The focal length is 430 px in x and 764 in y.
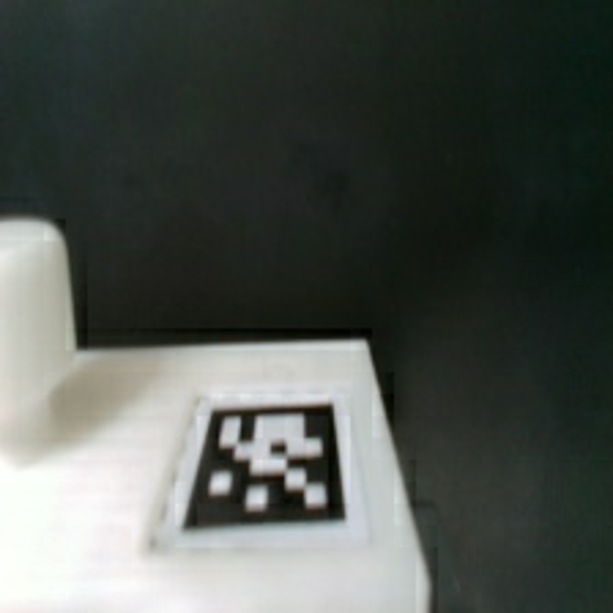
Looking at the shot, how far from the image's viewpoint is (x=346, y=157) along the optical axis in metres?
0.091

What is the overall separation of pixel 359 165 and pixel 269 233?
21mm

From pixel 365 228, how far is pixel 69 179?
0.063 meters

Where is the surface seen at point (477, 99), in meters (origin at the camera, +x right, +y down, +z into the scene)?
(0.034, -0.023, 0.089)

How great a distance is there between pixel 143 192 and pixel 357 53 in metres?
0.048

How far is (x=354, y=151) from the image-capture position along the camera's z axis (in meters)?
0.091

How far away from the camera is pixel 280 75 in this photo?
0.089m

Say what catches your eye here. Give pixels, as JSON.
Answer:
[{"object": "knob", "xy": [28, 316]}]

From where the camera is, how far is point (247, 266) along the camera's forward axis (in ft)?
0.311

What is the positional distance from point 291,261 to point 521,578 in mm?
71

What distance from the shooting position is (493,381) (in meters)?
0.098

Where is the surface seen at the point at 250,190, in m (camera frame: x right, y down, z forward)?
(-0.013, -0.013, 0.092)

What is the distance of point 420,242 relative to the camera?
94 millimetres

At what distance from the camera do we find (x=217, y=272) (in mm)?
95

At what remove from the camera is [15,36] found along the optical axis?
8.8 cm
